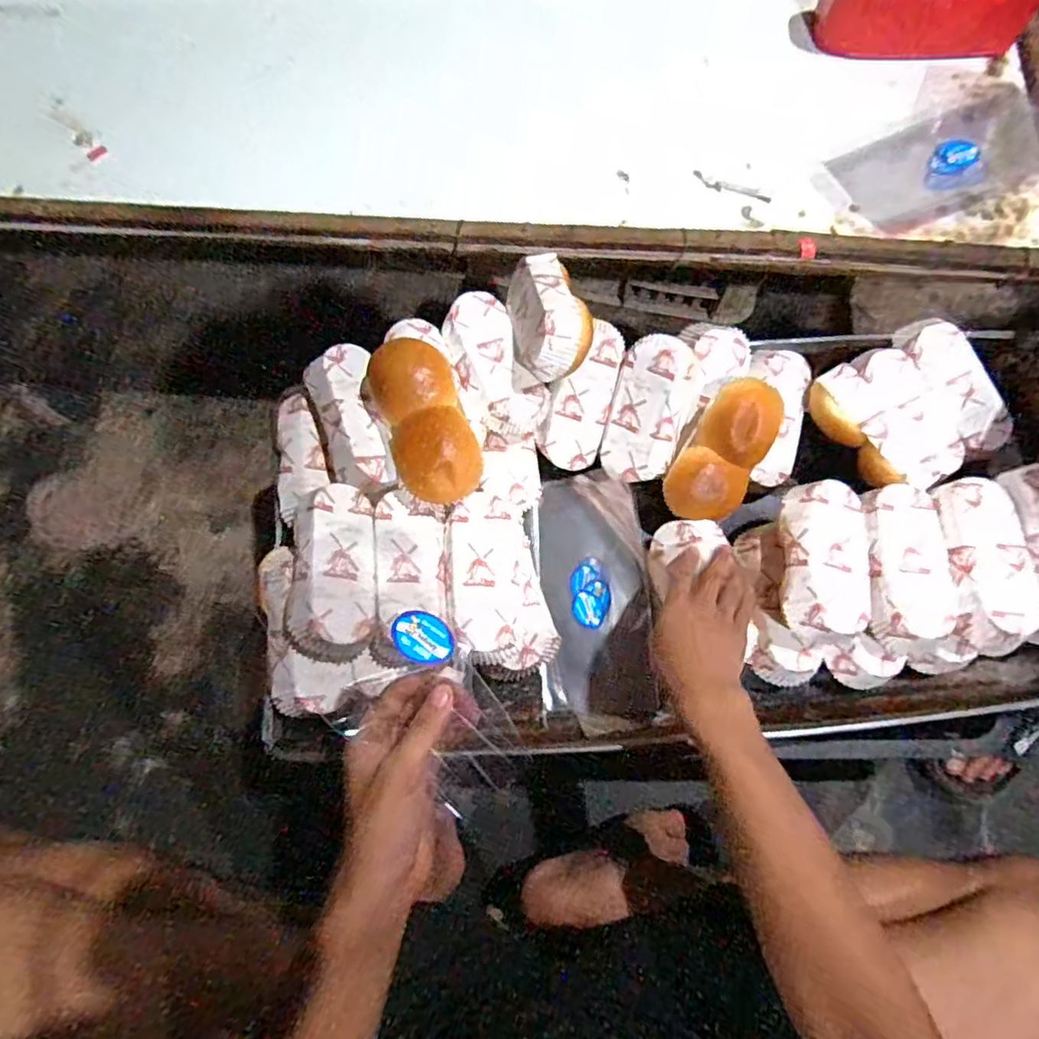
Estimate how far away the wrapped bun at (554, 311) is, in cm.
56.2
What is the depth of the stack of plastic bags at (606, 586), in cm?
59.9
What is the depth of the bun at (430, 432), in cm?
52.0
